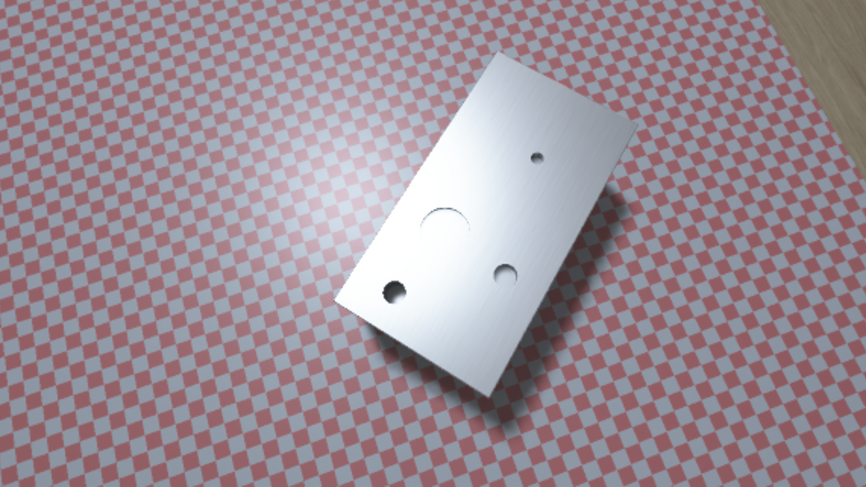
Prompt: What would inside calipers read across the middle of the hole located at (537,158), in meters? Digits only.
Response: 0.006

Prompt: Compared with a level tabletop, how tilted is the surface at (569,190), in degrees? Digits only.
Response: 0

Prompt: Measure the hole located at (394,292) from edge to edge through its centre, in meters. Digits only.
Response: 0.010

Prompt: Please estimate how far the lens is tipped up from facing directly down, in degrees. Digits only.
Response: 13

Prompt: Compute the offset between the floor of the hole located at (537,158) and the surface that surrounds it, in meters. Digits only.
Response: 0.006

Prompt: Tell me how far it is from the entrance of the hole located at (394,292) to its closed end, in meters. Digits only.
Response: 0.015

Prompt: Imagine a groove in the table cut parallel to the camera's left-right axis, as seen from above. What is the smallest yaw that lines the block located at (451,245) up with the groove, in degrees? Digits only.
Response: 59

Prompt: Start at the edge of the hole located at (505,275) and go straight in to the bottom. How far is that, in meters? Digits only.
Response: 0.006

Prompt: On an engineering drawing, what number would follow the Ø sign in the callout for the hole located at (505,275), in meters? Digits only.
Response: 0.011

